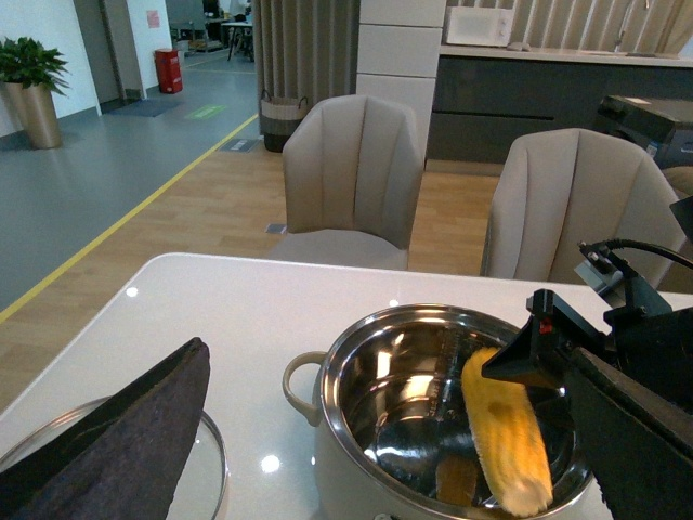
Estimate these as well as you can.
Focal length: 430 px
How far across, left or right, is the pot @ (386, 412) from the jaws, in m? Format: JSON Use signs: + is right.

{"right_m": 0.034}

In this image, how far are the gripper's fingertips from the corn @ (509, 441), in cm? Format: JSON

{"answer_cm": 25.5}

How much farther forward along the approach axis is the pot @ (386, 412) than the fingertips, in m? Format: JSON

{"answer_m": 0.240}

